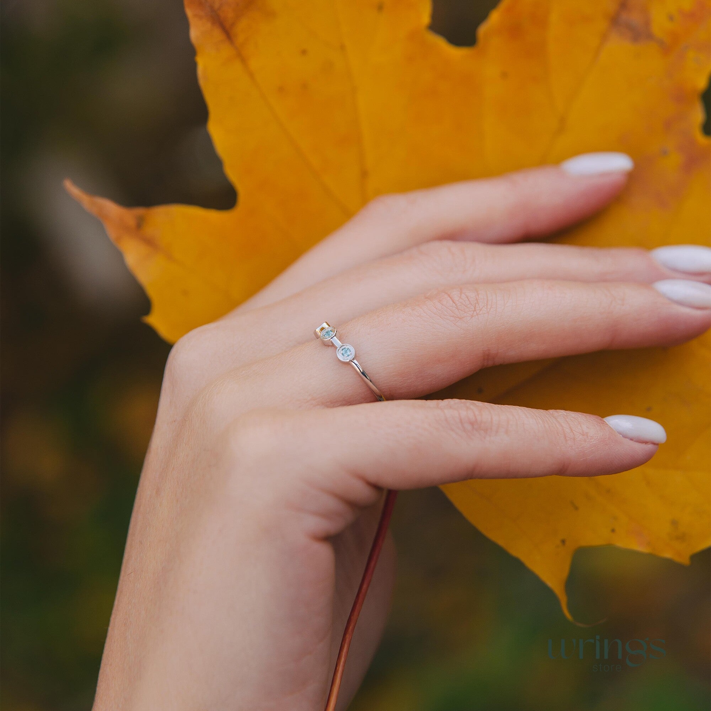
the silver ring distance from viewpoint:
13.3 cm
3D distance between pixel <428, 110> and the silver ring seen at <345, 354>:
5.4 cm
lens-to-pixel <170, 51> distance:
19.5 cm
range pixel <645, 118> to pixel <170, 51>:
11.6 cm
estimated depth of pixel <645, 118>:
14.6 cm
lens-to-pixel <691, 440> distance:
14.3 cm
distance camera to pixel <428, 110>:
15.2 cm
